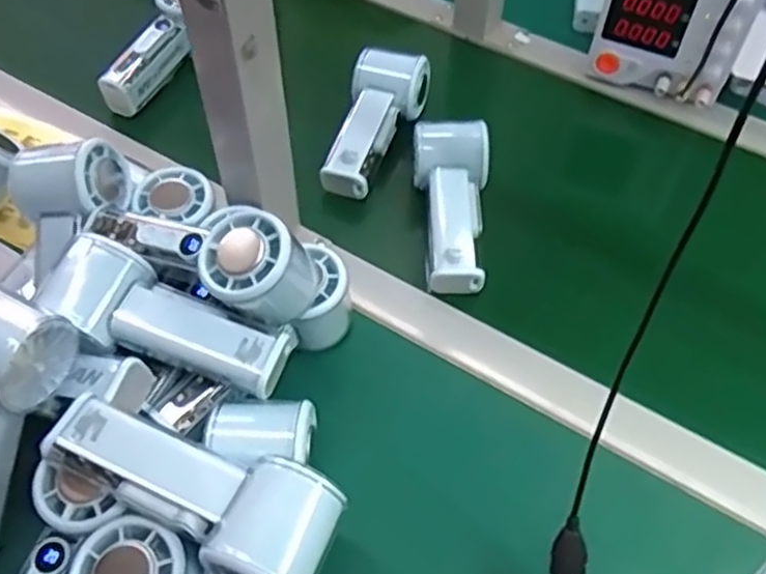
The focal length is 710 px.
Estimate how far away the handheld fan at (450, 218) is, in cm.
56.0
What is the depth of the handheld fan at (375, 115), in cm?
61.6
